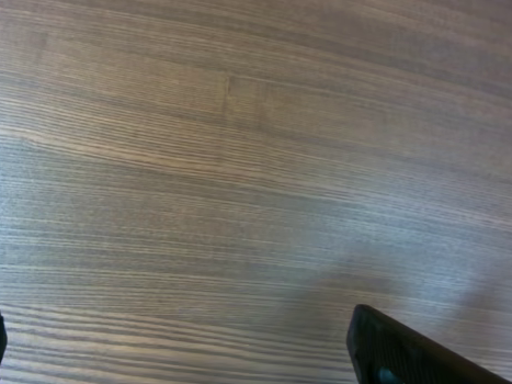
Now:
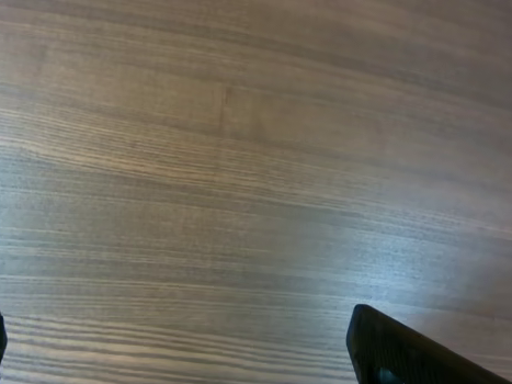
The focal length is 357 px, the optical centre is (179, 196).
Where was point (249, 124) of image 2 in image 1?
[252, 114]
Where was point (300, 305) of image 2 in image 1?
[303, 297]
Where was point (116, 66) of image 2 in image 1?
[118, 54]
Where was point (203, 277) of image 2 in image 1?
[205, 267]
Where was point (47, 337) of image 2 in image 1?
[49, 327]
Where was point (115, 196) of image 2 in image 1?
[117, 187]
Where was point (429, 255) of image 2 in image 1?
[432, 247]
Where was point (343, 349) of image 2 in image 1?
[344, 344]
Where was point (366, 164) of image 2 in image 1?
[370, 155]
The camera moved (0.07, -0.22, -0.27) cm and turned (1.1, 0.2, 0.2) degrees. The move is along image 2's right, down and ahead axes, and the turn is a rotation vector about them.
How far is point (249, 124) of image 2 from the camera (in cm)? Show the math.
Same point in image 1: (252, 114)
Lens distortion: small
Corrected for the turn = (252, 114) rotated by (-1.1, -0.2, -0.2) degrees = (250, 121)
Disparity in y = 121 - 124 = -3 px, too small to triangulate
Depth by eye ≈ 33.0 cm
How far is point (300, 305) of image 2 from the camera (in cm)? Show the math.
Same point in image 1: (303, 297)
Lens distortion: small
Corrected for the turn = (303, 297) rotated by (-1.1, -0.2, -0.2) degrees = (303, 304)
Disparity in x = 303 - 300 = 3 px, too small to triangulate
Depth by eye ≈ 31.0 cm
